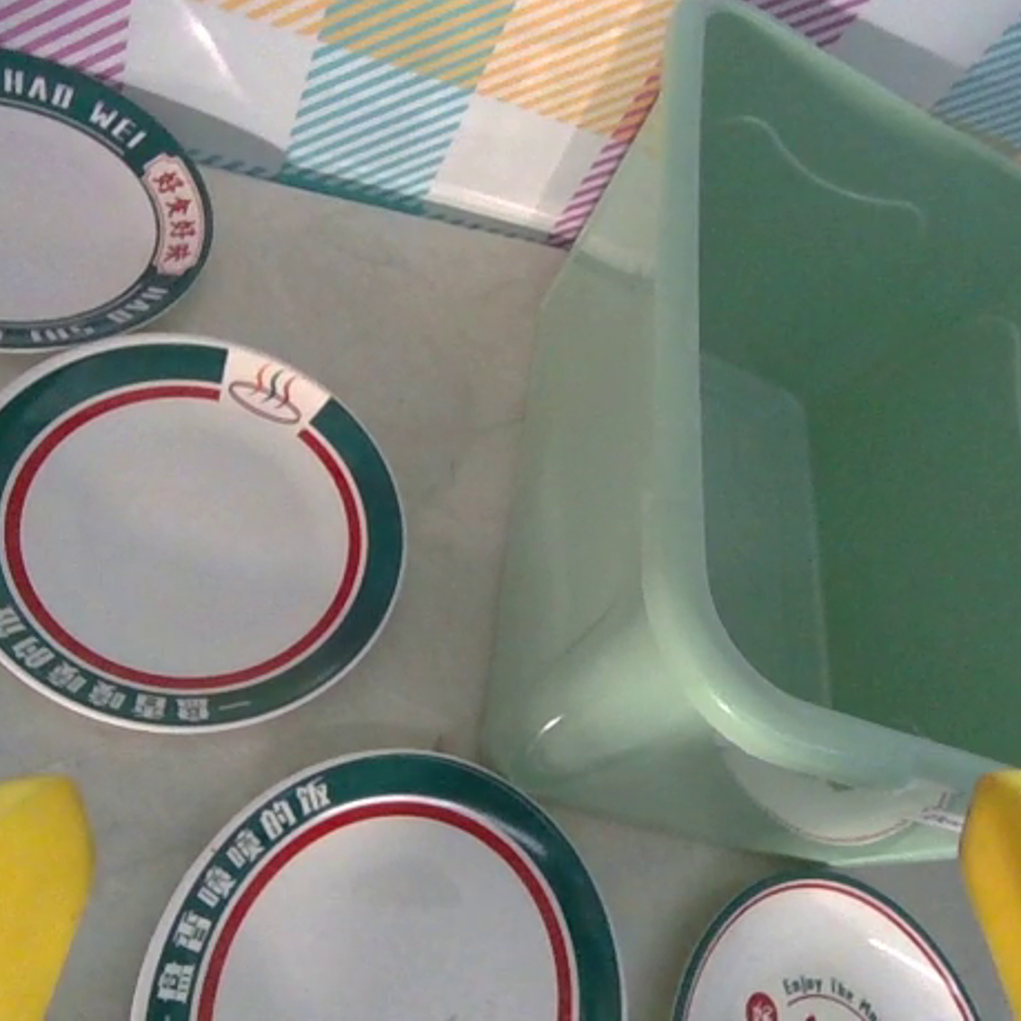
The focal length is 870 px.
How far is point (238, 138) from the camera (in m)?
0.487
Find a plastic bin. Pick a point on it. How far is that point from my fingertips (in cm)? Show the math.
Where the fingertips would meet: at (525, 821), depth ≈ 9.3 cm
Plastic bin: at (853, 544), depth ≈ 51.2 cm
Ahead = object depth − fingertip depth = 51.2 − 9.3 = 41.9 cm
Right of the fingertips ≈ 19.7 cm
Down from the fingertips ≈ -0.4 cm
Distance = √(ahead² + right² + down²) = √(41.9² + 19.7² + (-0.4)²) = 46.3 cm
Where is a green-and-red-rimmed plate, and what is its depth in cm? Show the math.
Position in the image: (389, 886)
Edge pixels: (178, 886), (593, 886)
Apparent size = 593 − 178 = 415 px
Real size ≈ 16.1 cm
Depth = focal length × real size ÷ apparent size = 870 × 16.1 ÷ 415 = 33.8 cm
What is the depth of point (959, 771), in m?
0.234
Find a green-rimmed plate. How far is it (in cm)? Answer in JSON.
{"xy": [172, 520], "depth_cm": 37.1}
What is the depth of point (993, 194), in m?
0.459
